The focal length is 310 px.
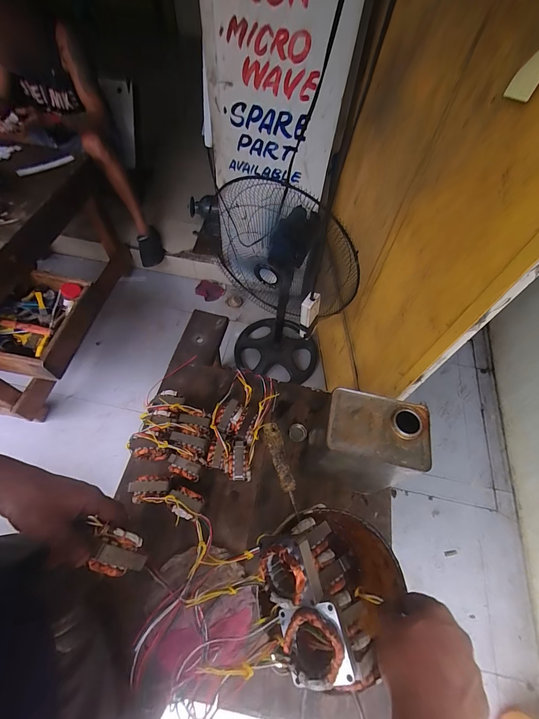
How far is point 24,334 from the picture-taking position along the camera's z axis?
1.093m

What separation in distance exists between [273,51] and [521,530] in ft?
6.332

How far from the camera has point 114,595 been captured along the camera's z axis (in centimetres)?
54.7

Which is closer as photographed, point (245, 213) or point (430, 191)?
point (430, 191)

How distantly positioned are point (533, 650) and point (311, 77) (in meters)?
2.058

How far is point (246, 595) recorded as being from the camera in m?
0.561

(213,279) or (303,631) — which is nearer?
(303,631)

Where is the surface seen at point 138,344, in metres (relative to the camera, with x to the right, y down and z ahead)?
(-0.688, -0.076, 1.640)

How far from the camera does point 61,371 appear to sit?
3.491 ft

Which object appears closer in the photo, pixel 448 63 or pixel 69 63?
pixel 448 63

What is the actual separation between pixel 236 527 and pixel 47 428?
4.057 ft

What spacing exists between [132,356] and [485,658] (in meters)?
1.867

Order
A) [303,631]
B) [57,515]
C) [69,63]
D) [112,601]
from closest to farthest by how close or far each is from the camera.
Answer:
1. [57,515]
2. [303,631]
3. [112,601]
4. [69,63]

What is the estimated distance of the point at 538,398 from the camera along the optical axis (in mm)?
1368

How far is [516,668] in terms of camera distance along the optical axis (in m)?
1.077

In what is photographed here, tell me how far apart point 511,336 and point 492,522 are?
0.923m

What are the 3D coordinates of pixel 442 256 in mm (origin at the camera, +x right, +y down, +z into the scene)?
(330, -195, 596)

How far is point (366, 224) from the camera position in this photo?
3.134ft

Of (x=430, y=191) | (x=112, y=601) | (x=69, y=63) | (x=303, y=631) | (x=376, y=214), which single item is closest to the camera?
(x=303, y=631)

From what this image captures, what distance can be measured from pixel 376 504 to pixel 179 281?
164.1 cm

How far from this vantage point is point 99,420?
1.438 metres

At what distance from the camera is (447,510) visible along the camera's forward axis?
1314 mm

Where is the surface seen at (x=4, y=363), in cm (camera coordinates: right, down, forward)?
(-85.8, 1.2, 101.2)
